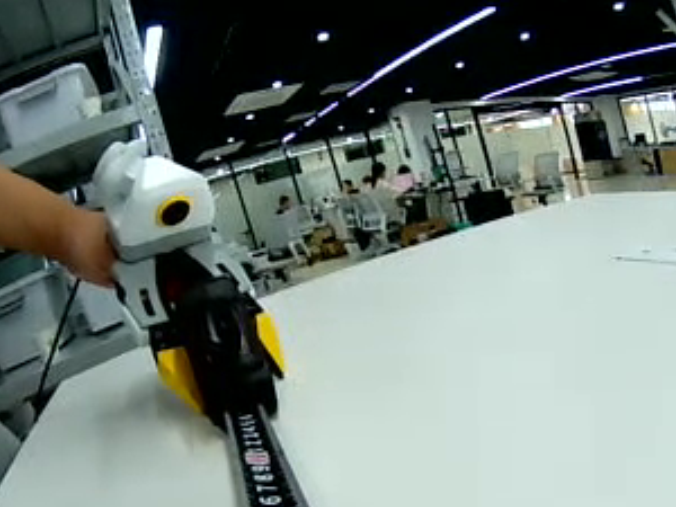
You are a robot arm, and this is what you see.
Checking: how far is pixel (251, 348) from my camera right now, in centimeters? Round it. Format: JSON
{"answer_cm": 26}
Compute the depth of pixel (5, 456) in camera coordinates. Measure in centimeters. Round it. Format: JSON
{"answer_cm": 33}
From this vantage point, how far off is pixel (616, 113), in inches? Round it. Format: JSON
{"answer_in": 219}
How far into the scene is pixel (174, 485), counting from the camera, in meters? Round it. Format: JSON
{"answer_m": 0.21}
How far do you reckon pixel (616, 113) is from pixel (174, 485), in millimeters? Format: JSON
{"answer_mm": 6933}
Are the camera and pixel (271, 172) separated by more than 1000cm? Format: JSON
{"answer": false}
